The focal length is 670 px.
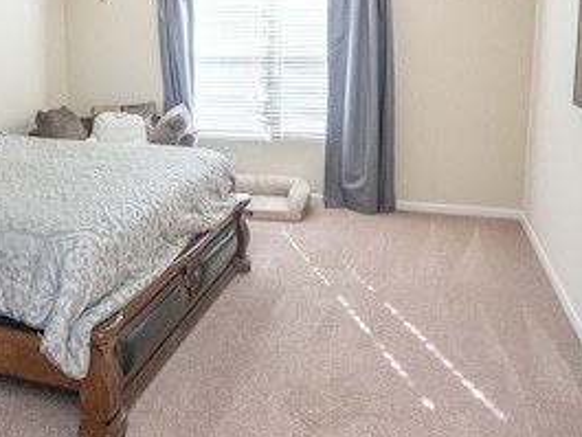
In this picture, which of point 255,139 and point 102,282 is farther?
point 255,139

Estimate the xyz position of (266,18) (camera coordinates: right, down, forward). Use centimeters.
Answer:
(-22, -174, 573)

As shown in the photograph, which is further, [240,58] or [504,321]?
[240,58]

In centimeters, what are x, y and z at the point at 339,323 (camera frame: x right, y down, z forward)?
(22, 53, 369)

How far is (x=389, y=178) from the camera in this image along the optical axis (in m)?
5.74

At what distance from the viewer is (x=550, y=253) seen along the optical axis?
14.8 feet

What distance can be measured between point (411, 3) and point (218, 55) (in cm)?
167

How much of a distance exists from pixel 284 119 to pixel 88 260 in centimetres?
369

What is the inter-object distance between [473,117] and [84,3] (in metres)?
3.56

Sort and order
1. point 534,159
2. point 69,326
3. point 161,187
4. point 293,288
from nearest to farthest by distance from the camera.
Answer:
1. point 69,326
2. point 161,187
3. point 293,288
4. point 534,159

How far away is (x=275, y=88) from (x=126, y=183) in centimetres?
293

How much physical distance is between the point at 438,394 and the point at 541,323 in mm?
1003

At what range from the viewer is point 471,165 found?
570cm

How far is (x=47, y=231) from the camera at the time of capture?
8.26 feet

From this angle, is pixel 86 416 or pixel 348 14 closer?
pixel 86 416

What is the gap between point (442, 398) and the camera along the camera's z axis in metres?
3.04

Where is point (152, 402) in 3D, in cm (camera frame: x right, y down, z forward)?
(-58, 75, 281)

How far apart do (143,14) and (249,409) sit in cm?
415

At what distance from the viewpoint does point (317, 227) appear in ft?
17.6

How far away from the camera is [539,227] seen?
16.2ft

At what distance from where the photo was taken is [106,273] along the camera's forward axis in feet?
8.57

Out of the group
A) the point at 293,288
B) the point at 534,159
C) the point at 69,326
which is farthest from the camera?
the point at 534,159

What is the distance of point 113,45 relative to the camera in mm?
5984
